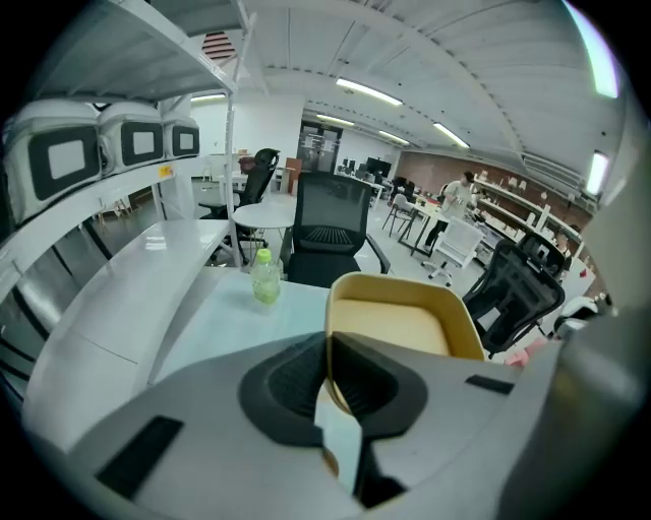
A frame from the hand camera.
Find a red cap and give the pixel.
not found
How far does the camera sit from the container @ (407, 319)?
0.15 m
